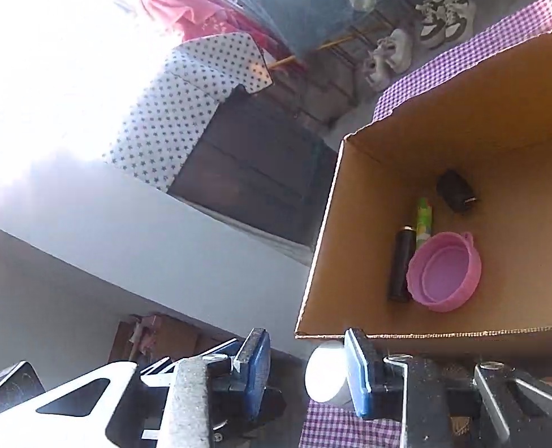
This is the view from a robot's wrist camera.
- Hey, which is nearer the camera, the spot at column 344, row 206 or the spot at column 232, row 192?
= spot at column 344, row 206
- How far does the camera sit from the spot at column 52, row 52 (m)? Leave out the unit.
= 1.66
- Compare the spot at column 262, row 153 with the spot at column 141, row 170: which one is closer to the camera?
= spot at column 141, row 170
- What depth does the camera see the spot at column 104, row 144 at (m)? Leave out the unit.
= 1.10
